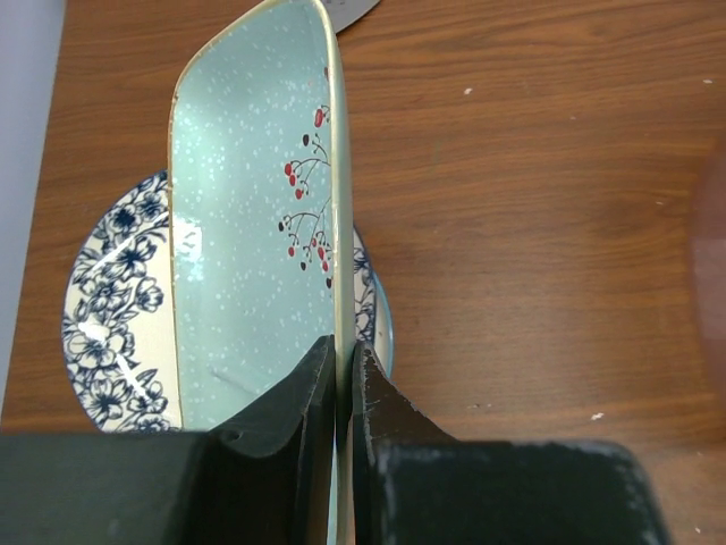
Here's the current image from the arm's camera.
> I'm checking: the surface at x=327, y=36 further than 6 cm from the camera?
Yes.
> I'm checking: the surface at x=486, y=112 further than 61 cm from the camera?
No.
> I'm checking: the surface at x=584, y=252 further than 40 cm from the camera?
No.
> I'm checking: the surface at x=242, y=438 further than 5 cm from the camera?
Yes.
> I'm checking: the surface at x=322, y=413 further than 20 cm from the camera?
No.
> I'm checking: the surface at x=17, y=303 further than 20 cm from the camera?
Yes.
